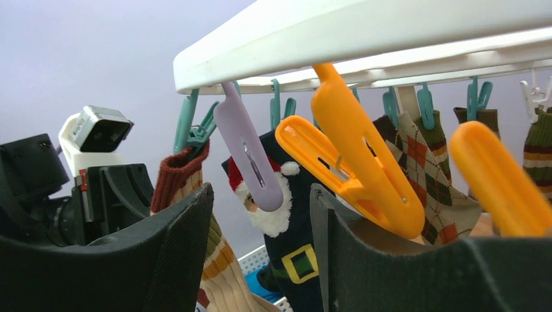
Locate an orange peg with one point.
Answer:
[351,162]

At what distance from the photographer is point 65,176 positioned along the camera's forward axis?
11.75 inches

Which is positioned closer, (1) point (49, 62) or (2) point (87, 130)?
(2) point (87, 130)

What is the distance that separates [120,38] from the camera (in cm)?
58.6

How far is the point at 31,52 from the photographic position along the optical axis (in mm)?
550

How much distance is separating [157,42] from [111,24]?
94mm

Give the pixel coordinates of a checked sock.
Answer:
(429, 169)

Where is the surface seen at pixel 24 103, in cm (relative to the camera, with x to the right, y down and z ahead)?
(-50.3, -10.3, 56.0)

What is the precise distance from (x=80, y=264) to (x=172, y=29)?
0.660 m

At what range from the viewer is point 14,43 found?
0.540m

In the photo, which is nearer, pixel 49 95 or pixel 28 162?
pixel 28 162

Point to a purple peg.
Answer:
(250, 156)

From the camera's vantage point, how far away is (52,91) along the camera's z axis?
56.9cm

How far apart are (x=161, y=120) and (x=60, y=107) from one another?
0.199 m

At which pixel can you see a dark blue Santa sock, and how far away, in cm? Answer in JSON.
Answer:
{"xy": [293, 247], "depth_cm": 29.7}

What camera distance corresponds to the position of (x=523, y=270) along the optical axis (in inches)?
1.24

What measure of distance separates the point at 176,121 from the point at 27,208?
38.4cm

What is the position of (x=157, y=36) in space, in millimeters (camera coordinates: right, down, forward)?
(-252, -256, 603)

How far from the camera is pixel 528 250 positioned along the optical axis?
3.3 centimetres

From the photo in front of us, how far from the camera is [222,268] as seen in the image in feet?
0.809
